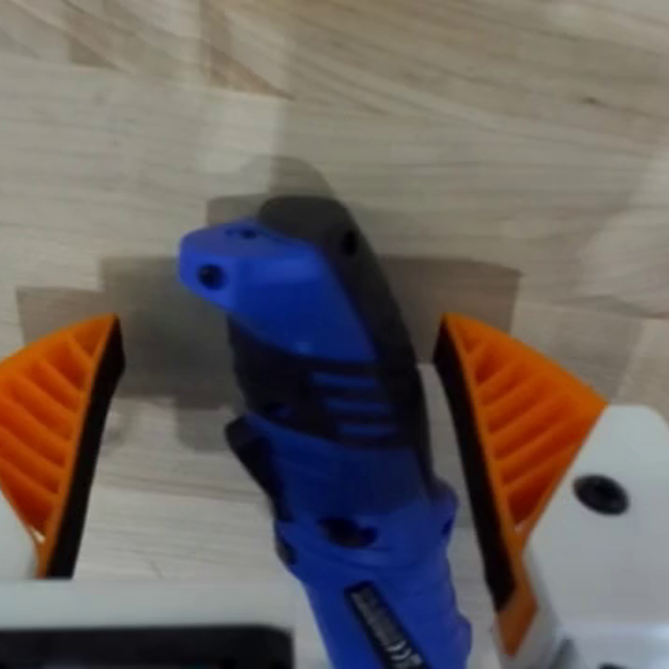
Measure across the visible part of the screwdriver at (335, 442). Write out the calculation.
True size ≈ 5.6 cm
Edges: (246, 468), (426, 416)
Size in pixels = √((426 − 246)² + (468 − 416)²) = 187 px
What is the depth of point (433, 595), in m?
0.21
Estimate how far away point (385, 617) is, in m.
0.20
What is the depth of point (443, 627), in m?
0.22
